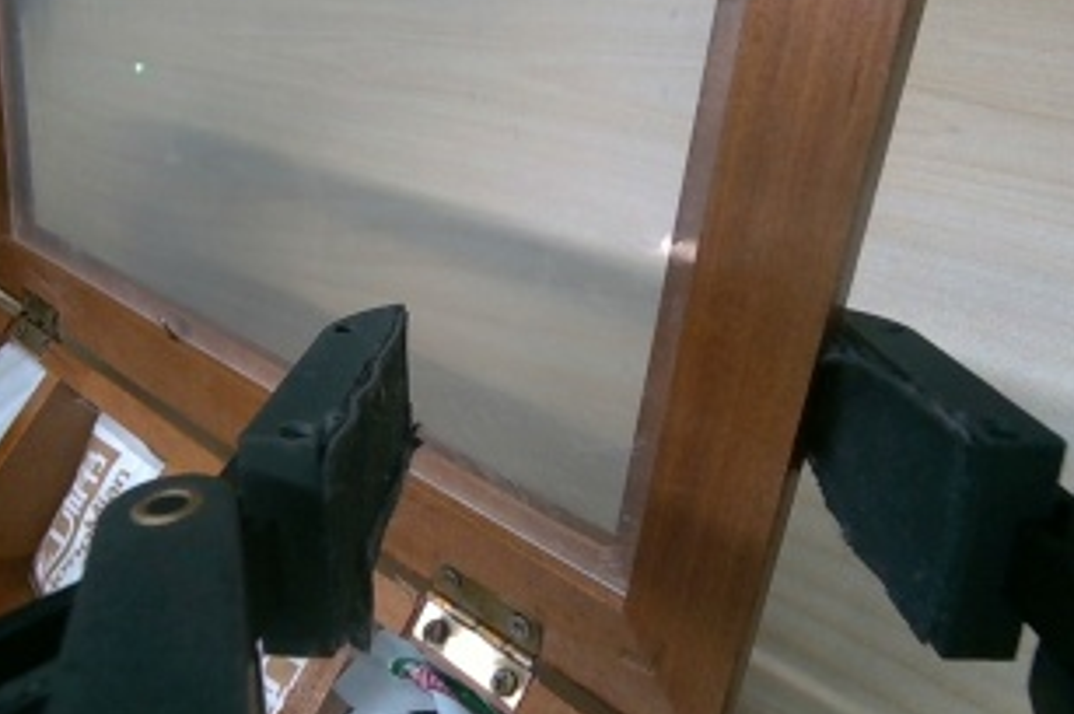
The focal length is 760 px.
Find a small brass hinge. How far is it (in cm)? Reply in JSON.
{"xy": [484, 638], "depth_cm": 13.0}
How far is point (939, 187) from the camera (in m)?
0.19
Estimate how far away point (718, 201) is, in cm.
7.9
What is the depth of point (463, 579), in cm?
13.7
